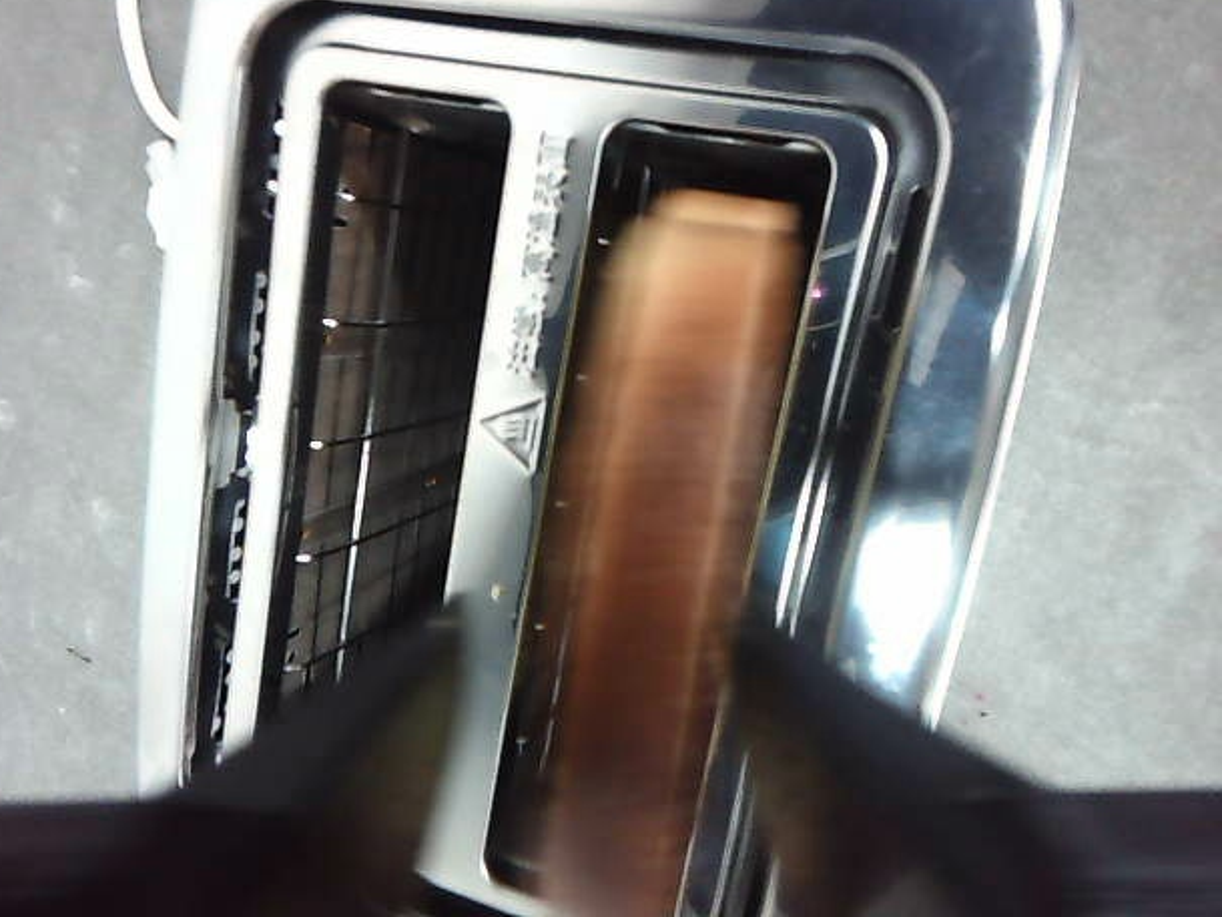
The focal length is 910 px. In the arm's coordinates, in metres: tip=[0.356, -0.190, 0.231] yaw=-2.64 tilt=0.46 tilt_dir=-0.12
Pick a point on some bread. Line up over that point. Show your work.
Bread: pixel (663, 534)
Going straight down, the gripper lands at: (644, 618)
Gap right in the image ≈ 0.003 m
Gap up in the image ≈ 0.013 m
Image right, in the arm's axes = (cos(yaw), sin(yaw)) = (cos(-2.64), sin(-2.64)) = (-0.877, -0.481)
Image up, in the arm's axes = (-sin(yaw), cos(yaw)) = (0.481, -0.877)
Move = gap right · image right + gap up · image up = 0.003 · (-0.877, -0.481) + 0.013 · (0.481, -0.877) = (0.004, -0.013) m
Goal = tip + move = (0.356, -0.190) + (0.004, -0.013) = (0.360, -0.203) m
Length of the move = √(0.004² + (-0.013)²) = 0.014 m
Lined up before the move (within 0.02 m)? 0.014 < 0.02, so yes
